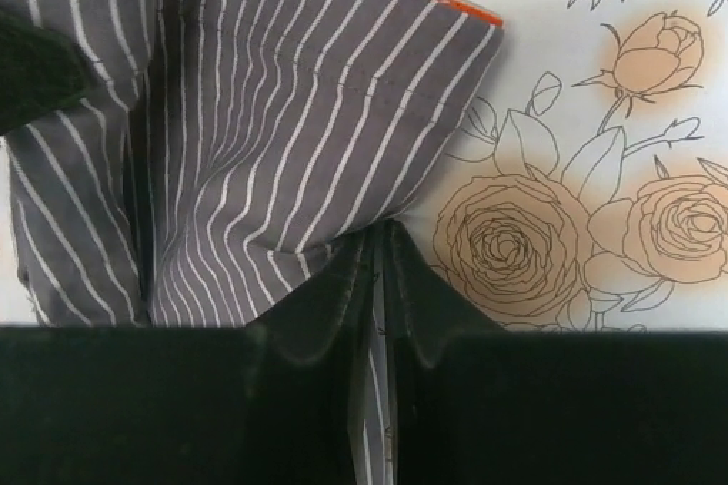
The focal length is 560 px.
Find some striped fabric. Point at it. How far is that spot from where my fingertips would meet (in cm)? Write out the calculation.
Where the fingertips would meet: at (377, 235), depth: about 14.9 cm
Striped fabric: at (283, 92), depth: about 14.1 cm
Forward = object depth - fingertip depth = 14.1 - 14.9 = -0.8 cm
Right of the fingertips: about -2.4 cm
Down from the fingertips: about -3.7 cm
Straight-line distance = sqrt(forward^2 + right^2 + down^2) = sqrt((-0.8)^2 + (-2.4)^2 + (-3.7)^2) = 4.5 cm
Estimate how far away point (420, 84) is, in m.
0.127
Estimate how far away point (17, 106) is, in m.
0.102
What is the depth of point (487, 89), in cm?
13.5
